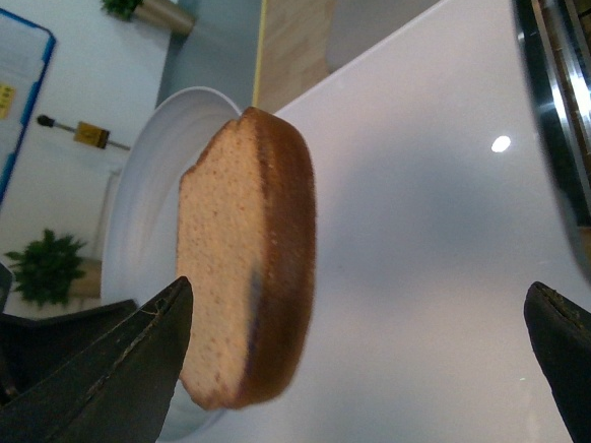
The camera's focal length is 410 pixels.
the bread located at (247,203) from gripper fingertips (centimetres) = 7
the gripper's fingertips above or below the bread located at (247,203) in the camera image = below
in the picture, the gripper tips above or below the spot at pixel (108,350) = above
